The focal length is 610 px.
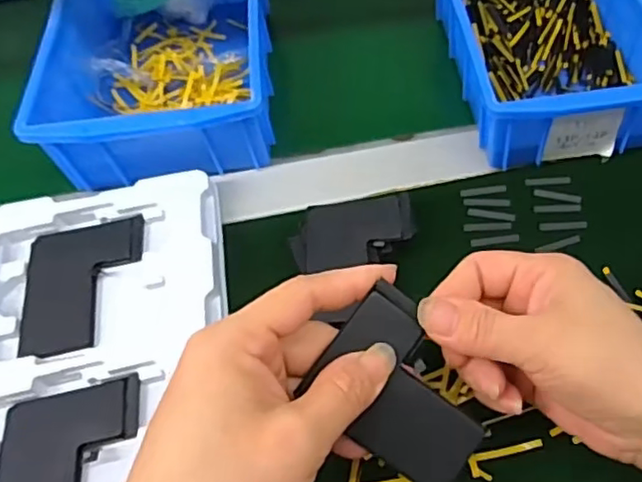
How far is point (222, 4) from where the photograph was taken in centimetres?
50.3

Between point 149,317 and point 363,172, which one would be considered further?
point 363,172

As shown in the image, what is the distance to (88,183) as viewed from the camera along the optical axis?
0.42 metres

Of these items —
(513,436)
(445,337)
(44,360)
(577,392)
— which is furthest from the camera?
(44,360)

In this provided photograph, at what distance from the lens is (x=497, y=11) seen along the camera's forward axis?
0.46m

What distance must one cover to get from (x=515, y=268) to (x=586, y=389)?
62 mm

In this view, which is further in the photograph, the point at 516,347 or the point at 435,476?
the point at 435,476

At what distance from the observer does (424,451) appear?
262 mm

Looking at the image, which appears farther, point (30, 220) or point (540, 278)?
point (30, 220)

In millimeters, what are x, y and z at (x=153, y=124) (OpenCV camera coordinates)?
(-91, -68, 374)

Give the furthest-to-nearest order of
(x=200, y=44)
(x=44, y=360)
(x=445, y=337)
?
1. (x=200, y=44)
2. (x=44, y=360)
3. (x=445, y=337)

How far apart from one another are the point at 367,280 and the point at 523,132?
0.17 metres

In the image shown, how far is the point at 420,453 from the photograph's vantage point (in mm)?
262

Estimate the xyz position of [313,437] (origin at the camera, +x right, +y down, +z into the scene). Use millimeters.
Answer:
(-1, 69, 226)

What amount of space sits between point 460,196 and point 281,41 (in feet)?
0.87

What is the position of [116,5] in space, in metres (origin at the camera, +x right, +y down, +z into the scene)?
(-0.150, -0.181, 0.500)

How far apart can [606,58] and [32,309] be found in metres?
0.40

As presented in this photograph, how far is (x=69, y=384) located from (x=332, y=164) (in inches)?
7.58

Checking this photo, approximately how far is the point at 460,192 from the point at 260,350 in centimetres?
19.6

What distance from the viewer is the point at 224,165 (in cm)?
41.6

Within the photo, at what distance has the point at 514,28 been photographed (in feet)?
1.48

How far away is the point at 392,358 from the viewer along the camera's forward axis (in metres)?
0.26

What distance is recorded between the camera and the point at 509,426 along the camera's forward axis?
0.30m
